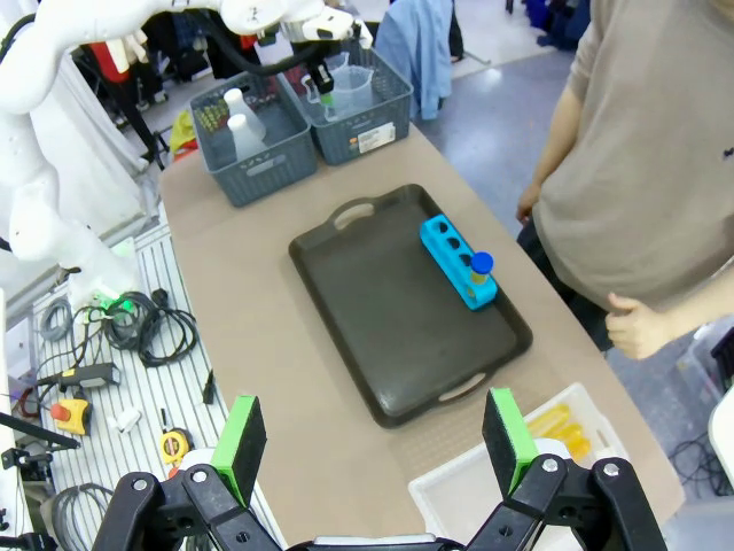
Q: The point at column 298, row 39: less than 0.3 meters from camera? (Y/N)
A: N
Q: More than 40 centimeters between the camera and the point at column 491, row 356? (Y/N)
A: Y
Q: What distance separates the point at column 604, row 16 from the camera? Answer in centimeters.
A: 44.7 centimeters
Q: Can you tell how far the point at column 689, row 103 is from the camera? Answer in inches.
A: 14.4 inches
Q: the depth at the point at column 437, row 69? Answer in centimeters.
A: 178.9 centimeters
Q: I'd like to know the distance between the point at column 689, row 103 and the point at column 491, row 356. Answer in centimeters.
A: 48.2 centimeters
